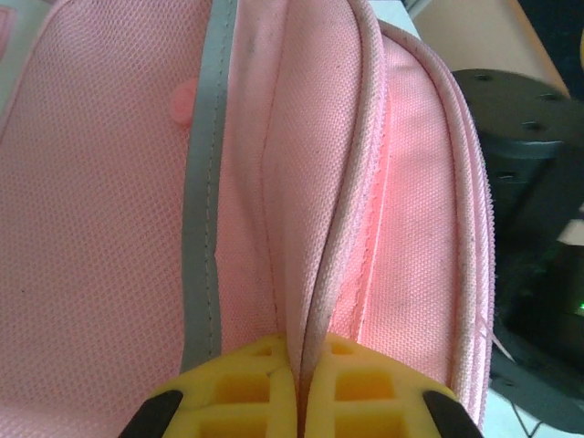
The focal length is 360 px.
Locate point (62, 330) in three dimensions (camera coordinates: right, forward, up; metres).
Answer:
(-0.083, 0.130, -0.040)

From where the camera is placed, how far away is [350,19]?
0.104m

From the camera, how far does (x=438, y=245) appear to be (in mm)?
104

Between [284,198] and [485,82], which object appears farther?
[485,82]

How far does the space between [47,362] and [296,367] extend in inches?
4.10

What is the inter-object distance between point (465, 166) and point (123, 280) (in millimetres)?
122

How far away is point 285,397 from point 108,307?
0.309 ft

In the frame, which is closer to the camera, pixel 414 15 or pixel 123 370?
pixel 123 370

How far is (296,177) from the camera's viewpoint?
0.094 meters

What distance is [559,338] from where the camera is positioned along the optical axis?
0.153 m

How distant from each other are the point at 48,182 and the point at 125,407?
3.73 inches

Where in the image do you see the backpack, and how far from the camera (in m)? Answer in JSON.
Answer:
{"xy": [109, 228], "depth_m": 0.139}

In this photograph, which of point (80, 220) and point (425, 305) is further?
point (80, 220)

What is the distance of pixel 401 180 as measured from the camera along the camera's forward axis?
0.109 meters

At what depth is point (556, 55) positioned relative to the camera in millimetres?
492

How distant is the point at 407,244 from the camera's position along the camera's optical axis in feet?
0.344

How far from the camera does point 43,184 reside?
0.149 meters

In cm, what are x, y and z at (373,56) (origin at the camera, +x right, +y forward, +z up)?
(2.3, 9.9, 4.6)
